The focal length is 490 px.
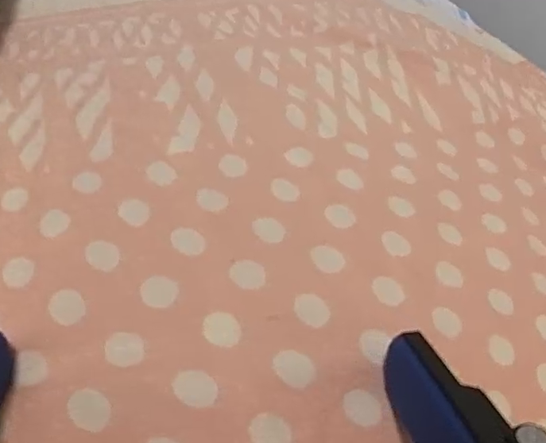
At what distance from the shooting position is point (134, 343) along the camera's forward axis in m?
0.113

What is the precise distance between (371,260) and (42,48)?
186mm

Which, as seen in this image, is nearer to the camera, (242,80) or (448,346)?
(448,346)

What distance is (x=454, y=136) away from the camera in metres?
0.215

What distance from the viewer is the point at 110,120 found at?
17.5cm

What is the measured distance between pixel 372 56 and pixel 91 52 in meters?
0.149

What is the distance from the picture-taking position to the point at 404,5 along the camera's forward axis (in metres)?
0.370

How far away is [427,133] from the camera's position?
0.211 metres

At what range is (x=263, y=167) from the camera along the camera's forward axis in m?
0.170

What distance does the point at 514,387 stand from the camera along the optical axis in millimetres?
126

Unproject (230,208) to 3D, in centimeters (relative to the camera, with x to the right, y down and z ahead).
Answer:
(-1.3, -0.4, 15.4)

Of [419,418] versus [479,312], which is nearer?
[419,418]

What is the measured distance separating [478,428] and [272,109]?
150 mm

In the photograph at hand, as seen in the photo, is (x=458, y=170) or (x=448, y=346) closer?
(x=448, y=346)

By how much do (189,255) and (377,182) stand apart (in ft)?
0.258

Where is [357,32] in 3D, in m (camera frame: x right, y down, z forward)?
(0.053, -0.112, 0.275)

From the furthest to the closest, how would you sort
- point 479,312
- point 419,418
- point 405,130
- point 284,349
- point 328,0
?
point 328,0 > point 405,130 > point 479,312 > point 284,349 > point 419,418

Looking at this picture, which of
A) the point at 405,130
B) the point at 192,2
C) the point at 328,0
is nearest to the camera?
the point at 405,130

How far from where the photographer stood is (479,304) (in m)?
0.146

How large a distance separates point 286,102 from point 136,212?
89mm

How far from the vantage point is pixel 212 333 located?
12.0cm

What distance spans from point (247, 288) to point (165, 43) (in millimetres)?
148

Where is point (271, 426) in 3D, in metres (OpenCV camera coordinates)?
(0.001, 0.047, 0.106)
